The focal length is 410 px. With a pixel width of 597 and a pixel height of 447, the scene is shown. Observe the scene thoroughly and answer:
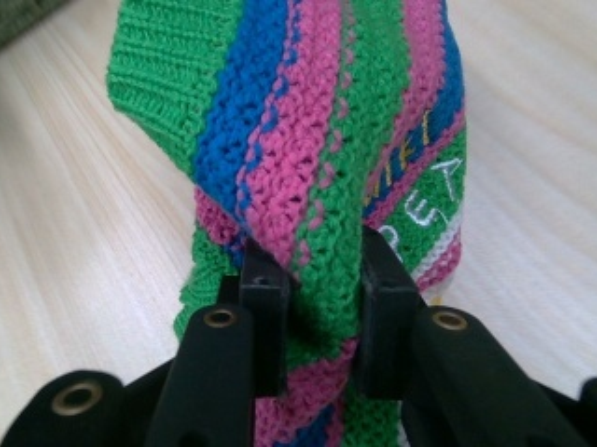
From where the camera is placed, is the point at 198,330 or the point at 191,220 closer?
the point at 198,330

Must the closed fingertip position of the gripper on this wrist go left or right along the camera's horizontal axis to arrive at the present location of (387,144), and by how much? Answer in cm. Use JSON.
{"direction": "right", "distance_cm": 1.8}

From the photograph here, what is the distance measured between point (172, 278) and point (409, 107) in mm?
129

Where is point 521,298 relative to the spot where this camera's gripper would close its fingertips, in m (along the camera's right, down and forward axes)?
(0.081, 0.021, 0.041)

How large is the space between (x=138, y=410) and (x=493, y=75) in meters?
0.188

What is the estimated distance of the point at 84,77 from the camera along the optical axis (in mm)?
221

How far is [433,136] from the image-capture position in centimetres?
10.8

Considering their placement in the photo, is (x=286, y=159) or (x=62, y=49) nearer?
(x=286, y=159)

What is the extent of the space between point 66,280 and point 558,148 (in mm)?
222

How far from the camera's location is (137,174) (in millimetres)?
196

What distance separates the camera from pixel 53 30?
0.236 meters

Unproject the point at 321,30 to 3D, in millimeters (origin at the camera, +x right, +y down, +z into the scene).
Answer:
(5, -40, 85)

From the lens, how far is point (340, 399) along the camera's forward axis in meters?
0.088

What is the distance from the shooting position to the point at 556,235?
0.521 ft

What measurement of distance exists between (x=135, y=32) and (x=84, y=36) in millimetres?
177

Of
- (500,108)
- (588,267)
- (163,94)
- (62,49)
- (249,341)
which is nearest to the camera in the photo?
(249,341)

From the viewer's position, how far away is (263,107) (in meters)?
0.081

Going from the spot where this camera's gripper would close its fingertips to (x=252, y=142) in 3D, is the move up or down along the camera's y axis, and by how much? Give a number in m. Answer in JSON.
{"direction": "up", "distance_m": 0.023}

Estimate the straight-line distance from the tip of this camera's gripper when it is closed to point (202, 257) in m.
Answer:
0.039

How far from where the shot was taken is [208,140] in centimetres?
8.3

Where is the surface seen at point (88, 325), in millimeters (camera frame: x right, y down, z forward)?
(-95, 46, 177)

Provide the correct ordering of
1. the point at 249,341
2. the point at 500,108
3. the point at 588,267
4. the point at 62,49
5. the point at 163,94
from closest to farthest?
the point at 249,341
the point at 163,94
the point at 588,267
the point at 500,108
the point at 62,49

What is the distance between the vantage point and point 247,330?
66 mm

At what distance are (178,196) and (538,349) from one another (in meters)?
0.158

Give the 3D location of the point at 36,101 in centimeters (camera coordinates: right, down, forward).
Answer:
(-15.1, -7.0, 22.2)

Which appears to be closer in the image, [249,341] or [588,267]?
[249,341]

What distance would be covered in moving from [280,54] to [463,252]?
11.3 centimetres
